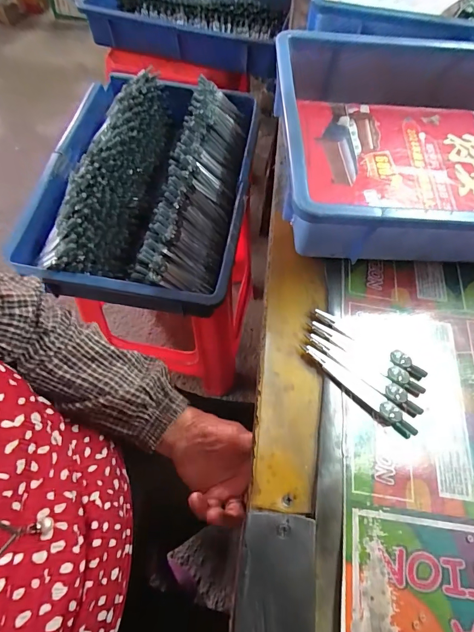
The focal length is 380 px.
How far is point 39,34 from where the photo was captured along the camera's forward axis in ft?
5.74

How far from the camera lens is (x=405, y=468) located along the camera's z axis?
29.0 centimetres

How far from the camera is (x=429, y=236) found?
0.33 meters

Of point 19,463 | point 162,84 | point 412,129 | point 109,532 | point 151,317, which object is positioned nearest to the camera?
point 19,463

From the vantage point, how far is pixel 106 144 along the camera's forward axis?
0.54m

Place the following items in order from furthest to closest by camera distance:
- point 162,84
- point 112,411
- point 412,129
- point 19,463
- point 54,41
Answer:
point 54,41 > point 162,84 > point 412,129 > point 112,411 > point 19,463

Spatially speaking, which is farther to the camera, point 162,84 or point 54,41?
point 54,41

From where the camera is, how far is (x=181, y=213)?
0.52 m

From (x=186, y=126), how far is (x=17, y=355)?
0.43 m

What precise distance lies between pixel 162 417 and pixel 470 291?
0.33 meters

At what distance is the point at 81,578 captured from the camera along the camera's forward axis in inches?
11.28

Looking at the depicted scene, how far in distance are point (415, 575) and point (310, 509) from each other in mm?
82

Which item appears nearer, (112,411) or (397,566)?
(397,566)

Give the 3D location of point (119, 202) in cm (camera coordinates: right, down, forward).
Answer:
(-17.1, -16.4, 55.4)

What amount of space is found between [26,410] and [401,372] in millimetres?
299

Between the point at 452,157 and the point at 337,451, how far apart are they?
1.295 feet

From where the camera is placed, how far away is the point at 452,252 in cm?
36.3

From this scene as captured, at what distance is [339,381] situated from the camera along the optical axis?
1.041 feet

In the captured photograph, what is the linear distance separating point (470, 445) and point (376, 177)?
30.4 centimetres

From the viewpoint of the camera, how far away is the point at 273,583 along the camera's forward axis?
242mm

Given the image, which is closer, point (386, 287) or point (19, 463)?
point (19, 463)

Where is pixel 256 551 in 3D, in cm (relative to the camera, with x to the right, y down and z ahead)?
(1.4, 16.1, 25.2)

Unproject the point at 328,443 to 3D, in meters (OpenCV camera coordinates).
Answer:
(0.071, 0.100, 0.293)
